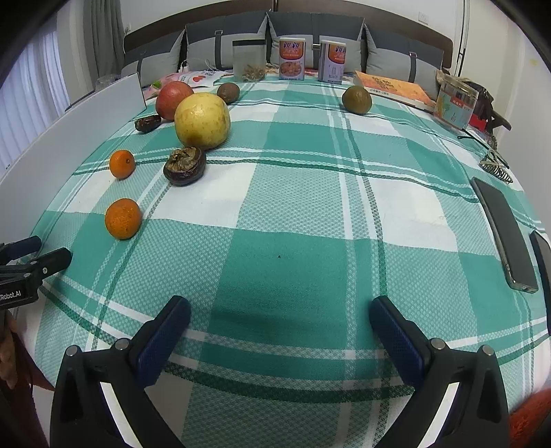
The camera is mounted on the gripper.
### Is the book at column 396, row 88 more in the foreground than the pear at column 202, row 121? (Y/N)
N

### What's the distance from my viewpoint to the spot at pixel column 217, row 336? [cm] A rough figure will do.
About 10cm.

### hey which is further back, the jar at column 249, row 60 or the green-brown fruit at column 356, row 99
Probably the jar.

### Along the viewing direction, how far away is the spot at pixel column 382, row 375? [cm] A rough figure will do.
Approximately 8cm.

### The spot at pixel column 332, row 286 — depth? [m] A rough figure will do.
Close to 0.12m.

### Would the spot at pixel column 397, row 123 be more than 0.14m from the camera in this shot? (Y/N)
Y

